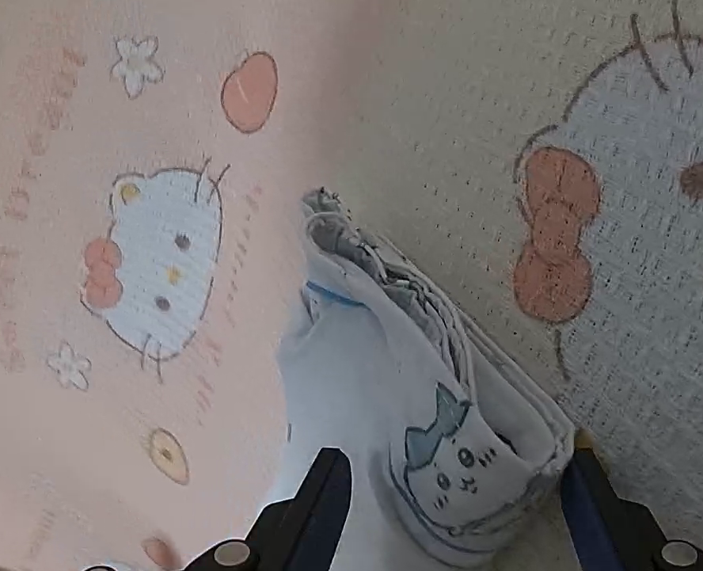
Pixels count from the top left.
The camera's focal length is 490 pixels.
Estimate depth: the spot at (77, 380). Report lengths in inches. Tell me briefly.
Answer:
Looking through the camera, the spot at (77, 380) is about 17.5 in away.
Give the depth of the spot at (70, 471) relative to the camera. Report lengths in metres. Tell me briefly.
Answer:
The range from the camera to the spot at (70, 471) is 0.481 m.
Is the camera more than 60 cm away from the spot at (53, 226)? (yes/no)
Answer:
No.
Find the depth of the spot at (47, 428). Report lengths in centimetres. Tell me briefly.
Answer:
The estimated depth of the spot at (47, 428) from the camera is 46.5 cm.
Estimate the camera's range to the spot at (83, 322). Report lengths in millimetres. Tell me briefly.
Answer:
Seen from the camera, the spot at (83, 322) lies at a depth of 432 mm.
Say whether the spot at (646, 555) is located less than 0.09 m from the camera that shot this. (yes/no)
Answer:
Yes.
